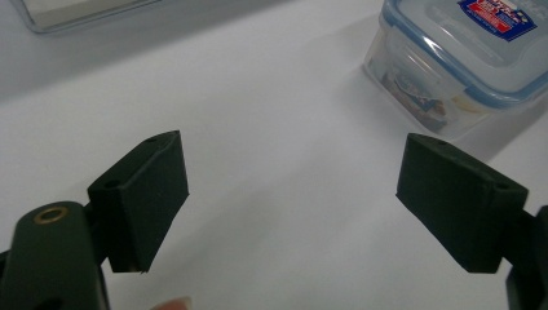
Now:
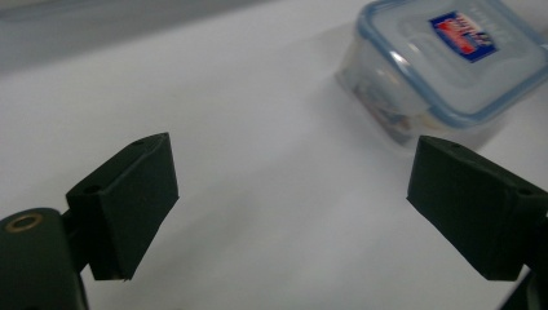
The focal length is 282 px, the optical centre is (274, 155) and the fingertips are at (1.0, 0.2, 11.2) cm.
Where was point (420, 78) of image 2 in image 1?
[454, 60]
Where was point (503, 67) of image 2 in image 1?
[544, 43]
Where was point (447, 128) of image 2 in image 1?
[487, 110]
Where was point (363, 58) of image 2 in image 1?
[391, 46]
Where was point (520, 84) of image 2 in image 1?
out of view
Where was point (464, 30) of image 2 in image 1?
[497, 9]
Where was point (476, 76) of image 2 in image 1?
[515, 54]
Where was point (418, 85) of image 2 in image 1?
[452, 67]
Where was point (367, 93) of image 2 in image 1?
[397, 81]
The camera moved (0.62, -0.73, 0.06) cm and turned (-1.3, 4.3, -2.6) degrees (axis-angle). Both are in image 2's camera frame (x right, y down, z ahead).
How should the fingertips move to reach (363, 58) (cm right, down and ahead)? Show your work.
Match in image 1: (391, 46)
Lens distortion: small, but the shift is too small to rely on once the turn is undone
Estimated depth ≈ 16.3 cm
Right of the camera = (x − centre x) × depth / focal length = (363 − 274) × 16.3 / 282 = 5.1 cm
Down from the camera = (y − centre y) × depth / focal length = (58 − 155) × 16.3 / 282 = -5.6 cm
Offset = (right, down, depth) − fingertips = (5.1, -5.6, 16.3) − (1.0, 0.2, 11.2) = (4.1, -5.8, 5.1) cm
Between the fingers? no
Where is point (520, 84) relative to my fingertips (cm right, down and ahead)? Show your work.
Match in image 1: out of view, so can't triangulate
Estimated depth ≈ 16.3 cm
Right of the camera ≈ 14.4 cm
Down from the camera ≈ -4.1 cm
Offset = (right, down, depth) − fingertips = (14.4, -4.1, 16.3) − (1.0, 0.2, 11.2) = (13.4, -4.3, 5.1) cm
Between the fingers? no
